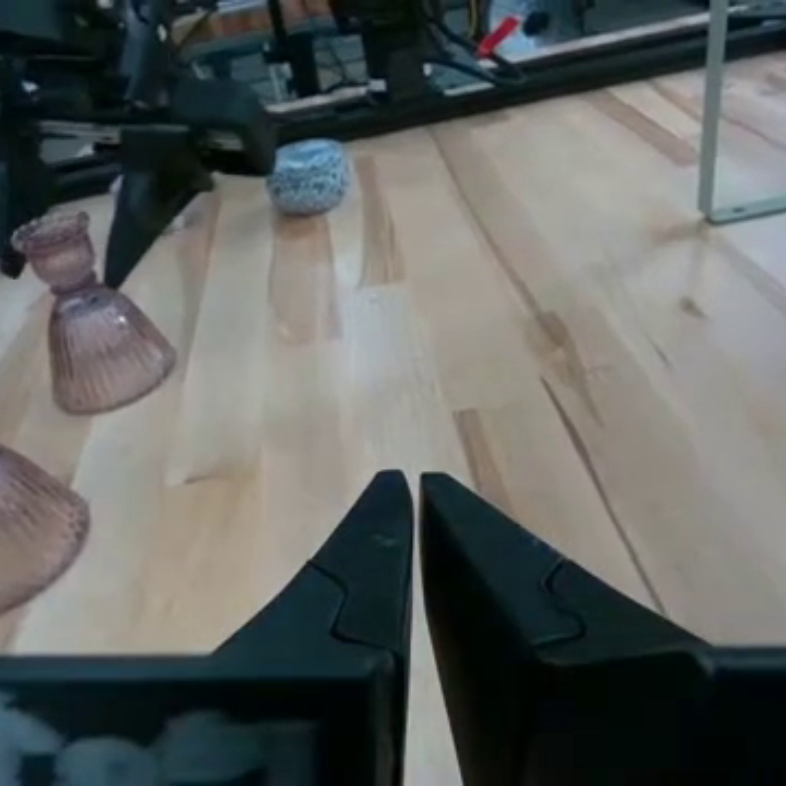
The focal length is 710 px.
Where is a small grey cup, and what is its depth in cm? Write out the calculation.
Pixel: (306, 184)
Edge pixels: (269, 177), (350, 177)
Span in pixels = 350 - 269 = 81 px
Physical span ≈ 5.9 cm
Depth = focal length × physical span / span in pixels = 710 × 5.9 / 81 = 51.7 cm
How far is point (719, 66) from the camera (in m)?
0.362
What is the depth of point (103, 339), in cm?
36.7
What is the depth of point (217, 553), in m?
0.276
